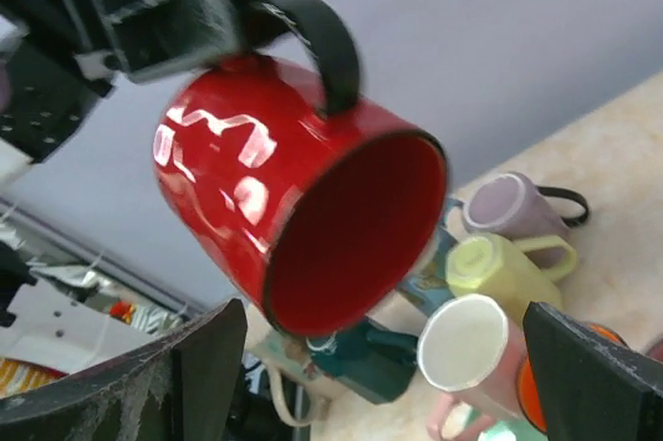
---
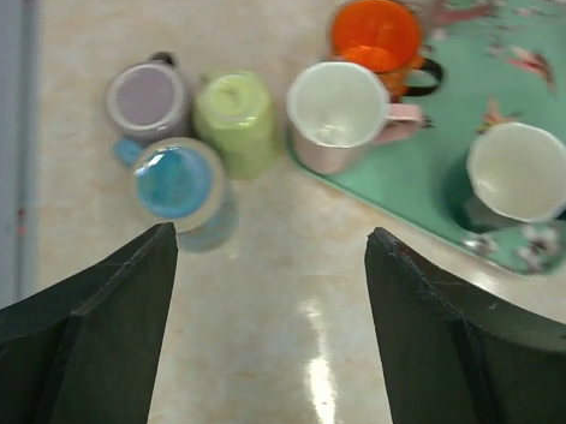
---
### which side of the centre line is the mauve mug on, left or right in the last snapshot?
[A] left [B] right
[A]

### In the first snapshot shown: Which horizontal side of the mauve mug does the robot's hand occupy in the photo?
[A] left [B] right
[A]

